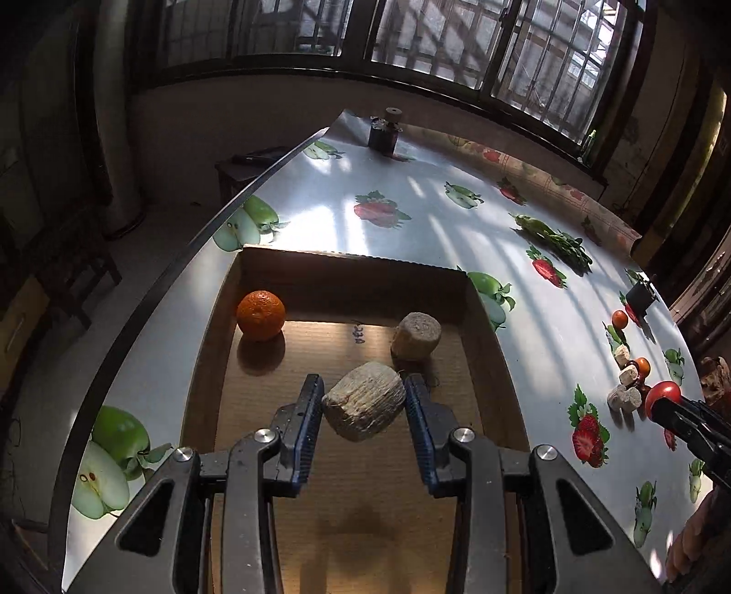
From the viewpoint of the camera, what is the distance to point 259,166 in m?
0.932

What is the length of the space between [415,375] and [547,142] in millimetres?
1339

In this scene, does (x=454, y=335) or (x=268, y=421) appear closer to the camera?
(x=268, y=421)

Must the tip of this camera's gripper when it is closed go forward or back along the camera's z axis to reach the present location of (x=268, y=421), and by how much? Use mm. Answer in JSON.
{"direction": "forward", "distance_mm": 32}

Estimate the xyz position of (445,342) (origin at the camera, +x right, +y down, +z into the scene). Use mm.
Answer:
(69, 29, 229)

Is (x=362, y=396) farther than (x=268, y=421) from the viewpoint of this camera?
No

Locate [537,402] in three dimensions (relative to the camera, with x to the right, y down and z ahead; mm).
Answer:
(157, 86, 209)

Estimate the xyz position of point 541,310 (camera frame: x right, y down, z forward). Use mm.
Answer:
(211, 4, 288)

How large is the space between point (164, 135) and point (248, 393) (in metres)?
1.671

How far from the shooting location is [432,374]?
0.207 metres

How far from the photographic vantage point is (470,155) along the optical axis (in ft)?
1.732

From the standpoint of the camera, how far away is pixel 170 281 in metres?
0.211

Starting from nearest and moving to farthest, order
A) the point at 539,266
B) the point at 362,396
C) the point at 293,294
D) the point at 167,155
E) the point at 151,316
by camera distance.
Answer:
the point at 362,396
the point at 151,316
the point at 293,294
the point at 539,266
the point at 167,155

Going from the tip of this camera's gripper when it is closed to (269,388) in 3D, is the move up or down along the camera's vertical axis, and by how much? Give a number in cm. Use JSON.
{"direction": "down", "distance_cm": 1.9}

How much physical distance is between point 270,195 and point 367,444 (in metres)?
0.277

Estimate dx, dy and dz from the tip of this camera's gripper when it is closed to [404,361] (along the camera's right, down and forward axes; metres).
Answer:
(0.030, 0.006, 0.079)

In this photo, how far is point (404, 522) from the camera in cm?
13.5

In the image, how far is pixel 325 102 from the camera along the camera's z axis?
3.098ft

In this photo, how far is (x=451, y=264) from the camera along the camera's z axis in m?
0.303

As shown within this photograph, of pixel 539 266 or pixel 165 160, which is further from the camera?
pixel 165 160

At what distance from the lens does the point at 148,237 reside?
3.979 feet

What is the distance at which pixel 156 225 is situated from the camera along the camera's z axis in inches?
50.54

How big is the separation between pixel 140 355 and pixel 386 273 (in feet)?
0.671

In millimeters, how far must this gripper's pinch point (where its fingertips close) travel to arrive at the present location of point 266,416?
79

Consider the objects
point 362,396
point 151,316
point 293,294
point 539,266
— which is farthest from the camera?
point 539,266

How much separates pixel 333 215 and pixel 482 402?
0.839ft

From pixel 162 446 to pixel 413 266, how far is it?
0.237 meters
